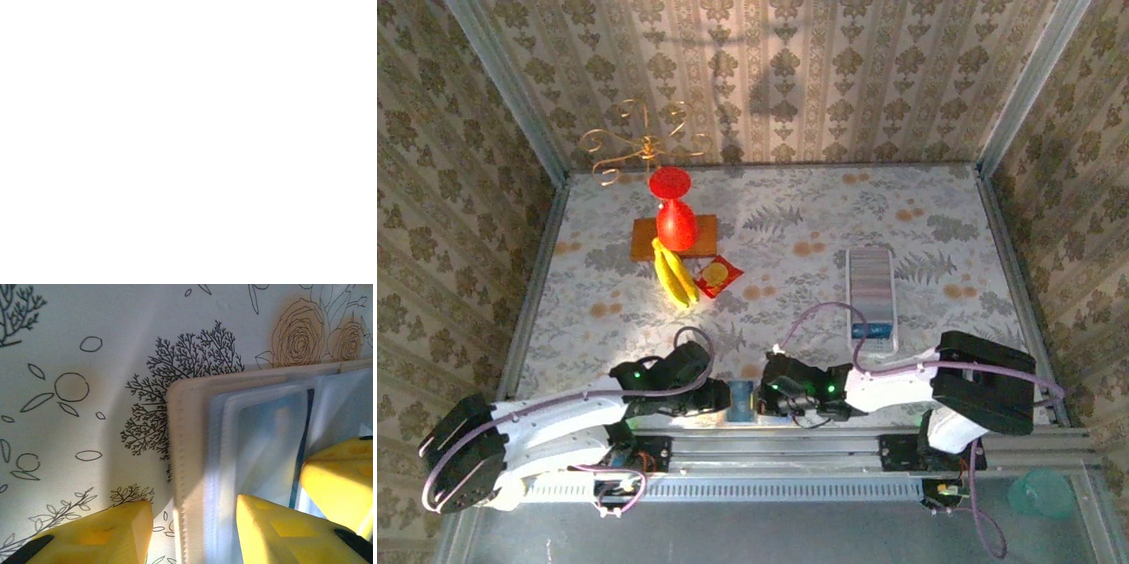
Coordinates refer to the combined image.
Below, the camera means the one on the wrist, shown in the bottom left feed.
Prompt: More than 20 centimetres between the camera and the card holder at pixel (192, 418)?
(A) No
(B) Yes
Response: A

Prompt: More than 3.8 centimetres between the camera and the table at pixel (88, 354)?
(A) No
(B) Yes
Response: B

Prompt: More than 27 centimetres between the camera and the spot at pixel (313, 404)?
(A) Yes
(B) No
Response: B

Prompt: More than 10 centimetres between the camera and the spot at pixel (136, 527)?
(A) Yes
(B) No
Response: B

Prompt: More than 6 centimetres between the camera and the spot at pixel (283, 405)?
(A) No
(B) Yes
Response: B

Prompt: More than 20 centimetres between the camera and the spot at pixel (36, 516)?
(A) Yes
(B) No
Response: B

